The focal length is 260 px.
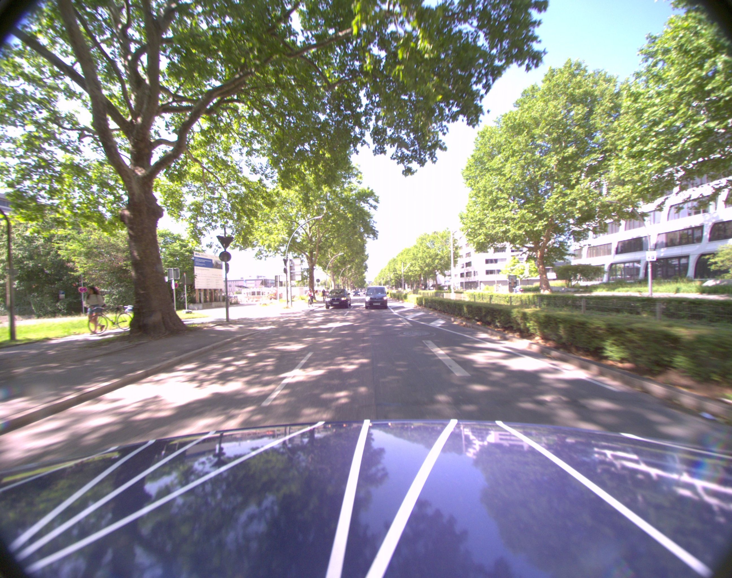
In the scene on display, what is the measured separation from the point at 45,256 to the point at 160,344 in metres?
39.8

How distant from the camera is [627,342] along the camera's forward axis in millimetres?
4369

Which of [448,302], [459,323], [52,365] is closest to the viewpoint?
[52,365]

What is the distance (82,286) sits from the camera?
2928 centimetres

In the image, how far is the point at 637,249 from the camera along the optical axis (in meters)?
39.4

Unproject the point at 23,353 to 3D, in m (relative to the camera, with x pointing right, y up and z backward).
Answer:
(-9.63, -1.72, -7.20)

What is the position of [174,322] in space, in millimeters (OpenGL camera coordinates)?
(-6912, -1093, -9186)

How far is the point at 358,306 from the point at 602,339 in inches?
795

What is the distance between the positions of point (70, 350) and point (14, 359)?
0.97 m

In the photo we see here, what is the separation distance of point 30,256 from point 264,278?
876 inches

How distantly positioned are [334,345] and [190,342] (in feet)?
15.7

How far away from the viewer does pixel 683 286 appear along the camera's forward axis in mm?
21998

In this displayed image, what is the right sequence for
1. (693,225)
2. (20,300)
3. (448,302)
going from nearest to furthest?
(448,302) < (20,300) < (693,225)

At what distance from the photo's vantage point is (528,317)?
22.8ft

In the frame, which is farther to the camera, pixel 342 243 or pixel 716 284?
pixel 342 243

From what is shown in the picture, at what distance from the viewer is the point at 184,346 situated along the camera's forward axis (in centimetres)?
783

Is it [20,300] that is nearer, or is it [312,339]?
[312,339]

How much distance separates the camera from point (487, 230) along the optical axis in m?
31.2

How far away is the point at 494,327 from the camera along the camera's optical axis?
361 inches

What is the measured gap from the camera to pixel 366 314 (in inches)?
653

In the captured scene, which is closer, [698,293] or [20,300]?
[698,293]

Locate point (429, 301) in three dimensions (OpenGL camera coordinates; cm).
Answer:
(434, -69, -1815)

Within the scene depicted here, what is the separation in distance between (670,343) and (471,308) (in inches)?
274
